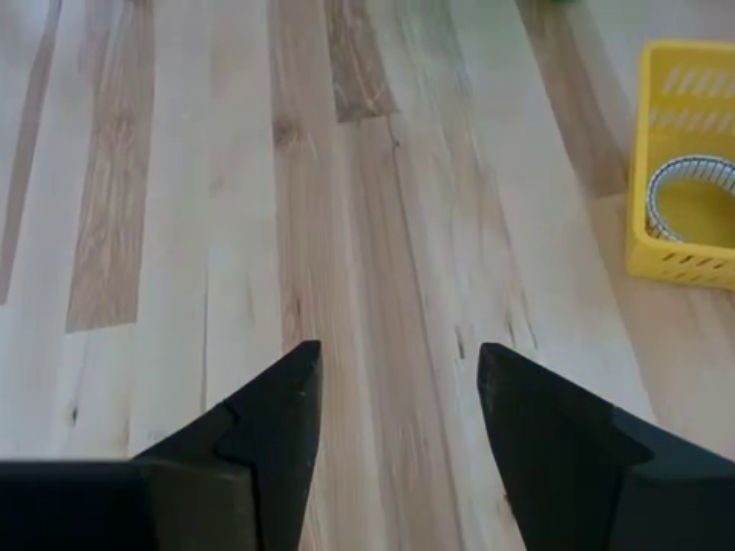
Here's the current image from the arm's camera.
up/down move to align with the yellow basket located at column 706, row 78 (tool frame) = up: 6.3 cm
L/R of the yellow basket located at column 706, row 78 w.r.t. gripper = right
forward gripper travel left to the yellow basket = 17.0 cm
